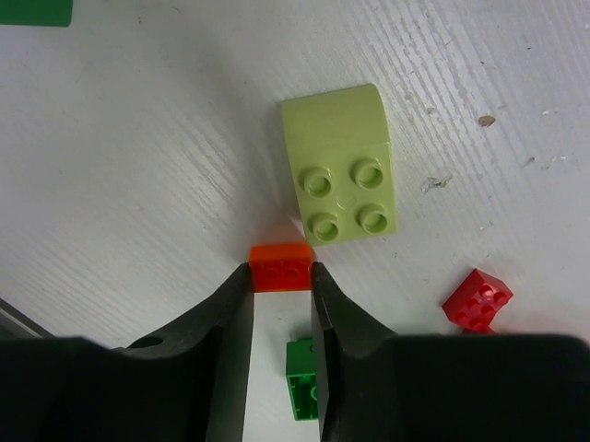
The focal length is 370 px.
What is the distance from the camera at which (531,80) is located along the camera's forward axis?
0.119 meters

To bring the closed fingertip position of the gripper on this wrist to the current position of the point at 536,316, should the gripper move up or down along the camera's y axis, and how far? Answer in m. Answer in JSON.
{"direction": "down", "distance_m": 0.024}

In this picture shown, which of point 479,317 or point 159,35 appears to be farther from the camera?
point 479,317

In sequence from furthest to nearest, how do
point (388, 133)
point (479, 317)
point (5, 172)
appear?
1. point (479, 317)
2. point (5, 172)
3. point (388, 133)

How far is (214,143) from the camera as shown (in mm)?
128

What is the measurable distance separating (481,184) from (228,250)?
10.2cm

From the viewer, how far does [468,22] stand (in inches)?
4.36

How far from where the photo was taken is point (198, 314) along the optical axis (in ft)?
0.300

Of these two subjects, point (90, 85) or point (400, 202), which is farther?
point (400, 202)

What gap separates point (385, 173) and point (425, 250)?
0.170 feet

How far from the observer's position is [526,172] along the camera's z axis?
13.4 centimetres

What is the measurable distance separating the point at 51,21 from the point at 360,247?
0.422 feet

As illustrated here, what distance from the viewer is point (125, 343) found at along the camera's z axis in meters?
0.174

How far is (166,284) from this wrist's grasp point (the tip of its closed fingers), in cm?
5.2

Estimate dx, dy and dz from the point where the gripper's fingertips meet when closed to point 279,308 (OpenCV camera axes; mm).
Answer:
(-2, 19, 15)

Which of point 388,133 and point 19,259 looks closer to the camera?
point 388,133

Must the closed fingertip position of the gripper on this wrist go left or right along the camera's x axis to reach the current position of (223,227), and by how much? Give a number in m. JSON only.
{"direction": "left", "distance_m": 0.024}

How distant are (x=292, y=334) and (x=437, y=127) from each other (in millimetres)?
109

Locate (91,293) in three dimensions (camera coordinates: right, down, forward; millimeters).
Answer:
(-91, 31, 160)

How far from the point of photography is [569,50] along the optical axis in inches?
4.52

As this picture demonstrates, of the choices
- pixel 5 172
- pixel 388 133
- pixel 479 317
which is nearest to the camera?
pixel 388 133

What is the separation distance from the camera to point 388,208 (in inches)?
4.74

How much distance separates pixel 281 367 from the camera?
0.182 metres

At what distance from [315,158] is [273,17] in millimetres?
45

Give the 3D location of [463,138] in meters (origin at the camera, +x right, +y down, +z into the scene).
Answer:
(0.059, -0.030, 0.128)

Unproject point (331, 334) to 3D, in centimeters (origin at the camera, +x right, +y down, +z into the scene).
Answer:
(0.7, 2.4, 7.7)
